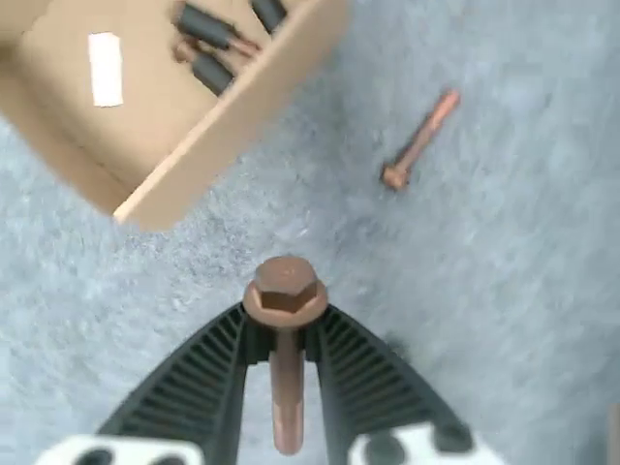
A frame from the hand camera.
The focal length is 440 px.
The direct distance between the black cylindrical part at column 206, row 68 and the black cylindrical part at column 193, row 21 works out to 32mm.
